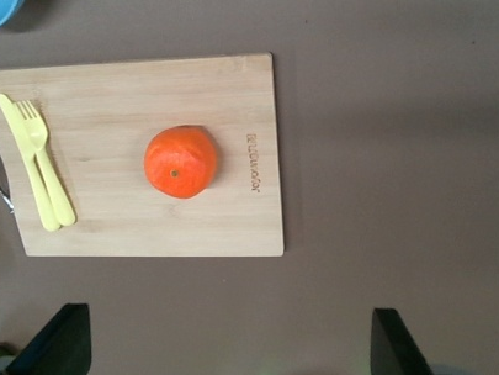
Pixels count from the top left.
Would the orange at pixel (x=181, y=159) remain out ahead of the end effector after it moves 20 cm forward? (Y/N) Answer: Y.
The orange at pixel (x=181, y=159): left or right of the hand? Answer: Left.
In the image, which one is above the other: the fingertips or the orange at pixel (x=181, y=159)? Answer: The orange at pixel (x=181, y=159).
